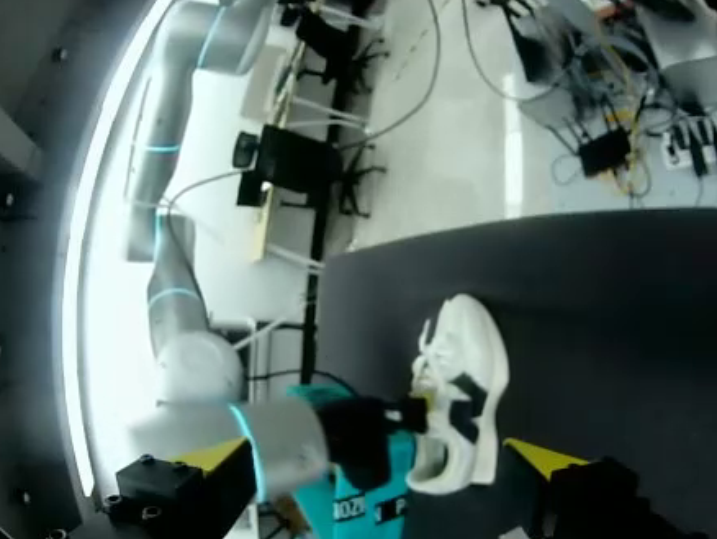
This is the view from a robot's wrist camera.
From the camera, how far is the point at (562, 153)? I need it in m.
Around 1.089 metres.
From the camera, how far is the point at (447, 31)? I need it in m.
Around 2.002 metres.
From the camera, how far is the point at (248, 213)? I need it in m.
Around 3.202 metres.
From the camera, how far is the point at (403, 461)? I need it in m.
Around 0.581 metres.
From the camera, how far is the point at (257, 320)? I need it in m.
Around 3.213 metres.
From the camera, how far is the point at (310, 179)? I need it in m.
Around 2.463 metres.
